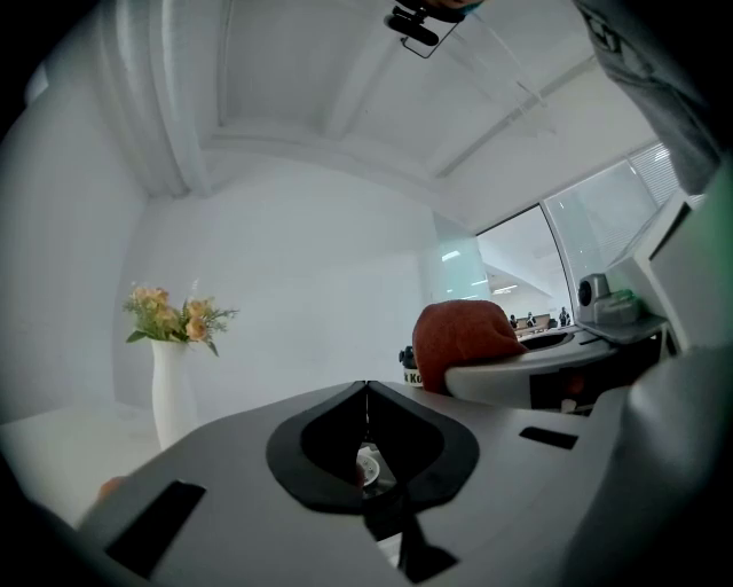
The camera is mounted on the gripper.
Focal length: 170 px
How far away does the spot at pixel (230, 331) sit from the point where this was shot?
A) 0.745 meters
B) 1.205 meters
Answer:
A) 0.745 meters
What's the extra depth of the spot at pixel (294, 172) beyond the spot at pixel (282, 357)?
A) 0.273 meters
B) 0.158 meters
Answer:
A) 0.273 meters
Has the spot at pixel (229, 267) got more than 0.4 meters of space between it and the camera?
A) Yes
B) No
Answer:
A) Yes
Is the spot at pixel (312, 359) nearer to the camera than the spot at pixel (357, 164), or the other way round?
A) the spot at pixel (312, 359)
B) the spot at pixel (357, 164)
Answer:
A) the spot at pixel (312, 359)
